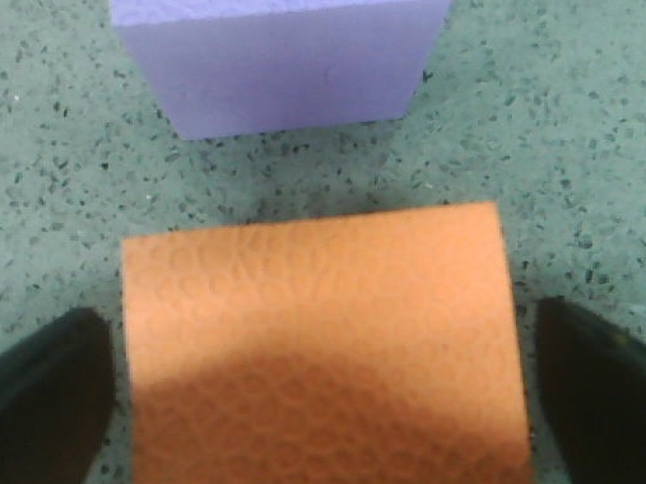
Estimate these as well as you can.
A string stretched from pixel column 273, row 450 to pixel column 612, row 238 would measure 0.110 meters.
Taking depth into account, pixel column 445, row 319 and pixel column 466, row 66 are 0.097 meters apart.
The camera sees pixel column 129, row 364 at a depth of 0.093 meters.
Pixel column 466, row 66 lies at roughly 0.169 meters from the camera.
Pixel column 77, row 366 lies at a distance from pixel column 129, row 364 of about 0.007 meters.
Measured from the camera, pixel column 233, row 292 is 0.096 meters away.
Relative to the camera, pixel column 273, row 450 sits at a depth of 0.091 meters.
